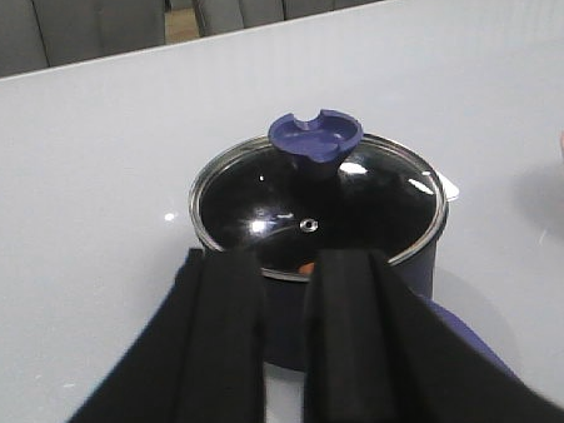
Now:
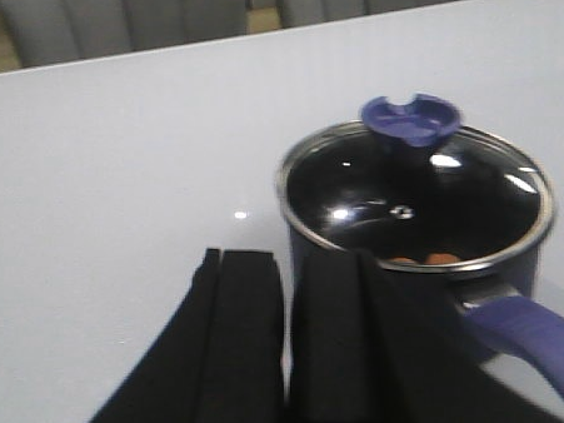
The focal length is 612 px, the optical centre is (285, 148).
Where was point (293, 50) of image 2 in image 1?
[211, 59]
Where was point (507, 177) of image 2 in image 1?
[406, 181]
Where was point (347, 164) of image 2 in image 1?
[260, 178]
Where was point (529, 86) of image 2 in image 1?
[435, 86]
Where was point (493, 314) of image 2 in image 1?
hidden
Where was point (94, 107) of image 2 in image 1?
[8, 128]
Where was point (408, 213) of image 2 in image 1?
[314, 225]
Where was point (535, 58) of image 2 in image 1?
[441, 57]
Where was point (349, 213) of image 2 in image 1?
[261, 228]
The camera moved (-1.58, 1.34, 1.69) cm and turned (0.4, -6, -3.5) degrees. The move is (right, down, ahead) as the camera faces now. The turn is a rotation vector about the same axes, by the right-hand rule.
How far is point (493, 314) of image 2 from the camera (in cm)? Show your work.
Same point in image 1: hidden, so can't triangulate
Estimated depth: about 30.3 cm
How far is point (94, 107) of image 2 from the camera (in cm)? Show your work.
Same point in image 1: (8, 128)
Lens distortion: small
Corrected for the turn = (8, 128) rotated by (-0.4, 6, 3.5) degrees = (84, 119)
Parallax in y = 119 - 107 = 12 px
Pixels from centre = 119 - 148 = -29 px
Depth = (focal length * move down - pixels from centre * move ahead) / parallax = (612 * 1.34 - (-29) * 1.69) / 12 = (820.08 - (-49.01)) / 12 = 869.09 / 12 = 72.4 cm
